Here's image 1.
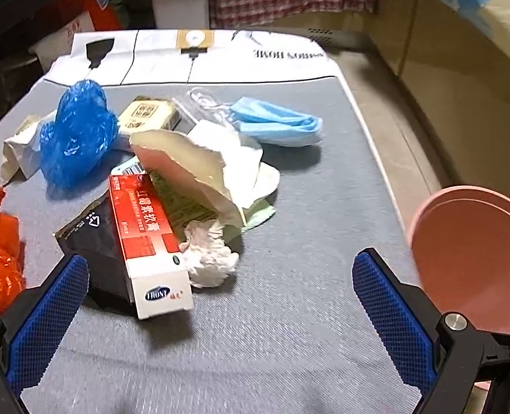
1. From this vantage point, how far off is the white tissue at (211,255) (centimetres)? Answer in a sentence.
The camera is 20.3 cm from the white tissue at (211,255).
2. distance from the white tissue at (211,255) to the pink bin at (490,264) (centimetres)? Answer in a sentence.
I get 40.4 cm.
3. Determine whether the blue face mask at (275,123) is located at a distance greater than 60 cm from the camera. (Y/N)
N
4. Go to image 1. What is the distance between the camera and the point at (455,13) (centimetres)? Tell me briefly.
Roughly 53.0 cm.
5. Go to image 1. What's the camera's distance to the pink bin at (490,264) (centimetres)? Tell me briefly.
Around 37.0 cm.
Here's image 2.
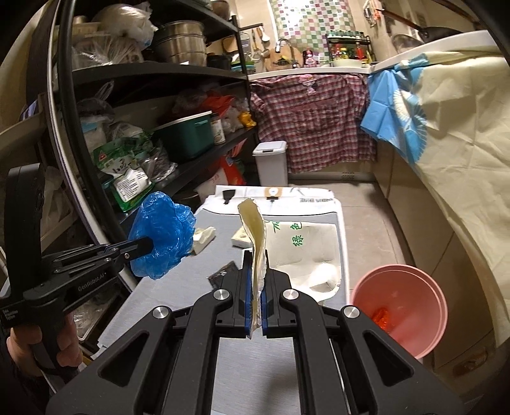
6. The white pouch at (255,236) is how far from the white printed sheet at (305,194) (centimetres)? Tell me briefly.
54.3 cm
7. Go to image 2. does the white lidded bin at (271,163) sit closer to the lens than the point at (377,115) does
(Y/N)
N
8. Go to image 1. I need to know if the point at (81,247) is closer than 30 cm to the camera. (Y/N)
Y
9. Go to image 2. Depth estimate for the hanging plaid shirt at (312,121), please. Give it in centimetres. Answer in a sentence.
Its depth is about 114.0 cm.
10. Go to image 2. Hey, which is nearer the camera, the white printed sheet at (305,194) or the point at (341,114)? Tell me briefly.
Should be the white printed sheet at (305,194).
